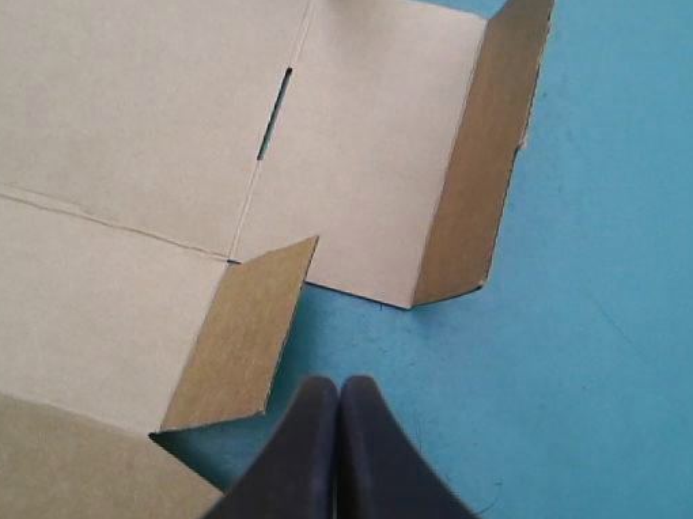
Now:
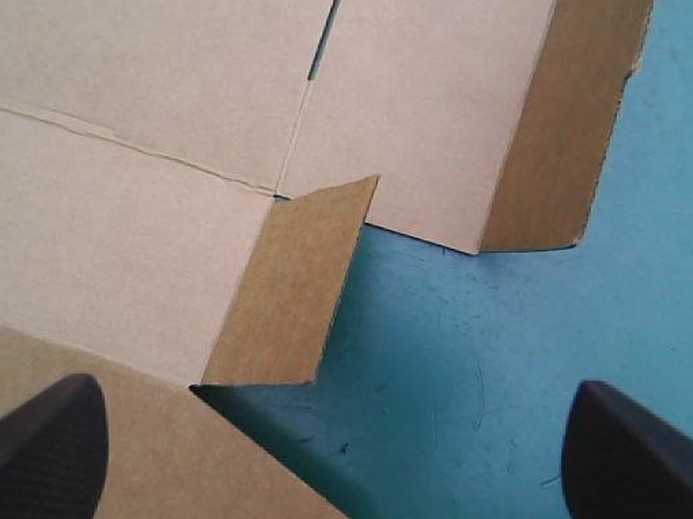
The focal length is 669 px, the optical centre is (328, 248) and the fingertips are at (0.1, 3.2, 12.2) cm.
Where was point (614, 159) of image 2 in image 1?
[524, 224]
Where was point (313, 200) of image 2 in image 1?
[262, 261]
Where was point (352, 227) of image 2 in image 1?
[296, 280]
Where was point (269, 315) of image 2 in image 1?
[224, 363]
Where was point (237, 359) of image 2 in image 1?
[193, 404]
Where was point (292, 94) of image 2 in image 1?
[243, 172]
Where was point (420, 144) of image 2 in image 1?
[357, 214]
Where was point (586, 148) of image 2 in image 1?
[488, 209]
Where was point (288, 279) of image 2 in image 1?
[240, 329]
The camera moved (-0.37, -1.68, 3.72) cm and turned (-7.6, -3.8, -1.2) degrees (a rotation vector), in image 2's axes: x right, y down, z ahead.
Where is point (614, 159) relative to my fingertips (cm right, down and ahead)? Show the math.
Same point in image 1: (524, 224)
Lens distortion: small
Corrected for the turn = (524, 224) rotated by (7.6, 3.8, 1.2) degrees = (578, 137)
Parallax in x = 578 - 614 = -36 px
Pixels from centre = 578 - 328 = 250 px
Depth = (focal length × move right - pixels from centre × move ahead) / parallax = (669 × (-0.37) - 250 × 3.72) / (-36) = (-247.53 - 930) / (-36) = -1177.53 / (-36) = 32.7 cm
Right of the camera = (x - centre x) × depth / focal length = (614 - 328) × 32.7 / 669 = 14.0 cm
Down from the camera = (y - centre y) × depth / focal length = (159 - 248) × 32.7 / 669 = -4.4 cm
From the fingertips = (right, down, depth) - fingertips = (14.0, -4.4, 32.7) - (0.1, 3.2, 12.2) = (13.9, -7.6, 20.5) cm
Between the fingers? no
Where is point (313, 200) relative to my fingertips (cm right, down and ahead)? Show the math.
Same point in image 1: (262, 261)
Lens distortion: small
Corrected for the turn = (262, 261) rotated by (7.6, 3.8, 1.2) degrees = (307, 171)
Parallax in y = 171 - 200 = -29 px
Pixels from centre = 171 - 248 = -77 px
Depth = (focal length × move down - pixels from centre × move ahead) / parallax = (669 × (-1.68) - (-77) × 3.72) / (-29) = (-1123.92 - (-286.44)) / (-29) = -837.48 / (-29) = 28.9 cm
Right of the camera = (x - centre x) × depth / focal length = (313 - 328) × 28.9 / 669 = -0.6 cm
Down from the camera = (y - centre y) × depth / focal length = (200 - 248) × 28.9 / 669 = -2.1 cm
From the fingertips = (right, down, depth) - fingertips = (-0.6, -2.1, 28.9) - (0.1, 3.2, 12.2) = (-0.7, -5.3, 16.7) cm
Between the fingers? no
